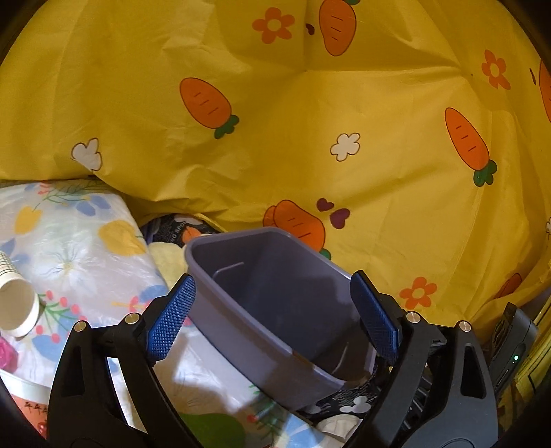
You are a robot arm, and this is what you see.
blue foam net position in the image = blue foam net not visible
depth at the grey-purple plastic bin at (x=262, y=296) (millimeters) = 408
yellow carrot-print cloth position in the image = (x=310, y=121)
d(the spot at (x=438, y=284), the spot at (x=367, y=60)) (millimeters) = 491
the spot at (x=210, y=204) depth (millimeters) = 515
